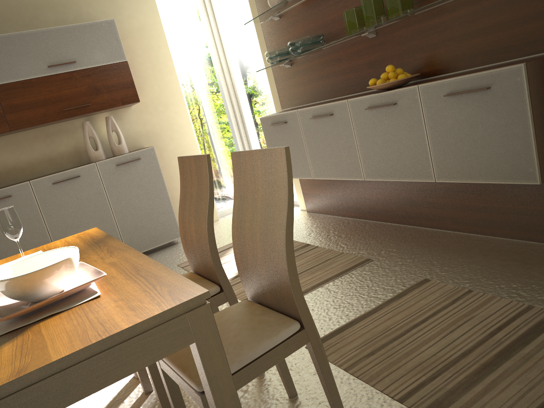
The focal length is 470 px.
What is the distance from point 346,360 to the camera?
6.74 feet

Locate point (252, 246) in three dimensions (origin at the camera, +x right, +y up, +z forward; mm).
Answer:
(-69, -148, 1634)

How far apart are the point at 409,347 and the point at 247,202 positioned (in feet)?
3.28

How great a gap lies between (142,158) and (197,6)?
1.94 metres

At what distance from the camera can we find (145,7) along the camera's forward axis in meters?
4.87

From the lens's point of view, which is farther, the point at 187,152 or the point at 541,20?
the point at 187,152

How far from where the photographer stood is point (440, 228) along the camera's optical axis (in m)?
3.31

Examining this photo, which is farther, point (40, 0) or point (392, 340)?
point (40, 0)

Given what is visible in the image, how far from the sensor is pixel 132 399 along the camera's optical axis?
2199 millimetres

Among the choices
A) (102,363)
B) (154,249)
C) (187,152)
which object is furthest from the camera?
(187,152)

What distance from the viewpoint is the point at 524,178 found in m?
2.28

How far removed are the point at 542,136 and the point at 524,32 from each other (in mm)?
588

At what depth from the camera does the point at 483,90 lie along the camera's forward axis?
7.47 ft

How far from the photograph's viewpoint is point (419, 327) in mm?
2166

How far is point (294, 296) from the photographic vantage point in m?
1.48

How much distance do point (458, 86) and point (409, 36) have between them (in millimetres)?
738

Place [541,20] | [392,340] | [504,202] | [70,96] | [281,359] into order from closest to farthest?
1. [281,359]
2. [392,340]
3. [541,20]
4. [504,202]
5. [70,96]

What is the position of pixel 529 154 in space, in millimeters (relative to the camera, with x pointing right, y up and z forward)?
(1214, 234, 2218)

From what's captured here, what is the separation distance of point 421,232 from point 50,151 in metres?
3.45

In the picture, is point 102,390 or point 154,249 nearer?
point 102,390

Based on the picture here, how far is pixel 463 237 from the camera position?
121 inches

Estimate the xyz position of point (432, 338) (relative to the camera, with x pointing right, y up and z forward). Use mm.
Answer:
(700, -587, 2052)

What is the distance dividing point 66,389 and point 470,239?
2671mm
